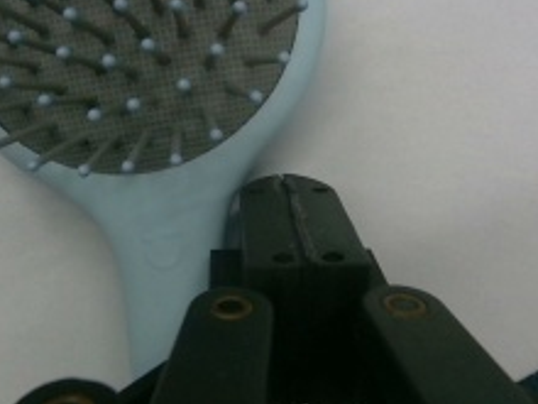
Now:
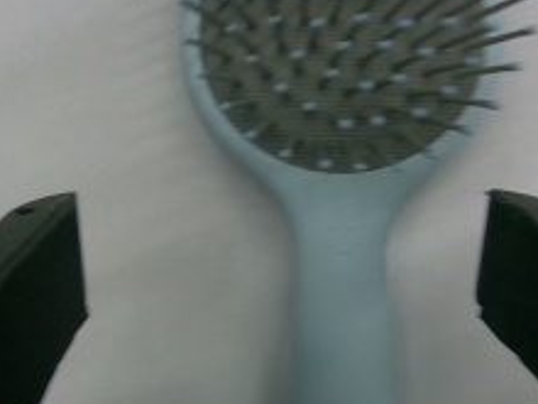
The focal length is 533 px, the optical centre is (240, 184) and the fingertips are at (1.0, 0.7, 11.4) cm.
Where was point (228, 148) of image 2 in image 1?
[27, 171]
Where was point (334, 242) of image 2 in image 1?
[154, 256]
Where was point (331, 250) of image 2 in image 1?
[151, 268]
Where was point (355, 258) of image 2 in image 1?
[181, 272]
